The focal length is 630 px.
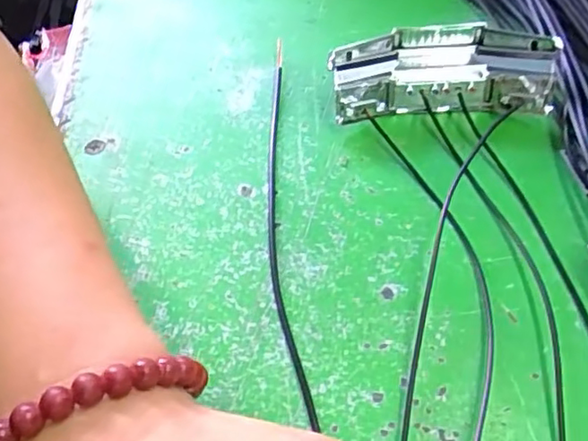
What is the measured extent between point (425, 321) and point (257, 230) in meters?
0.08

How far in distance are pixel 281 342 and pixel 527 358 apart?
0.283 feet

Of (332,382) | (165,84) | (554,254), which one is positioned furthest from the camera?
(165,84)

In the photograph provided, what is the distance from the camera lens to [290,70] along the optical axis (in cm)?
31.5

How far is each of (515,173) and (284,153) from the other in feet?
0.33

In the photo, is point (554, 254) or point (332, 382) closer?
point (332, 382)

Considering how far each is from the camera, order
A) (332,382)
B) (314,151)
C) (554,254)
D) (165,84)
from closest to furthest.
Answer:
(332,382)
(554,254)
(314,151)
(165,84)

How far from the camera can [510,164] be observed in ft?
0.89

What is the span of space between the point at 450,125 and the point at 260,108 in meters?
0.09

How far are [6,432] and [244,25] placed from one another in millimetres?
254

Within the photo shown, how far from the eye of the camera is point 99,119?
0.998 ft

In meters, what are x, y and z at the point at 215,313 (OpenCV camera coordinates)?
(-0.029, 0.035, 0.235)

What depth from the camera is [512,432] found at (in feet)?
0.66

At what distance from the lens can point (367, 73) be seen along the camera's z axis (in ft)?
0.93

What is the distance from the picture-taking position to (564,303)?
231 mm

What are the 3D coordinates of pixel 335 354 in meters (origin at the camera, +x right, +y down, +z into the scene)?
(0.015, 0.048, 0.222)

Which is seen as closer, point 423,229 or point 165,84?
point 423,229

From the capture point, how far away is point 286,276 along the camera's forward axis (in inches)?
9.57

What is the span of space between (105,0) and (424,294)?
0.866 ft

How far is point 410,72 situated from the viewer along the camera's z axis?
0.29 m

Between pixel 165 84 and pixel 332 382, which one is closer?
pixel 332 382

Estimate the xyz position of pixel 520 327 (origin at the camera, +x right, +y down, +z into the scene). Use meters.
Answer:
(0.081, 0.039, 0.225)

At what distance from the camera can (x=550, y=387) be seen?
0.21 metres
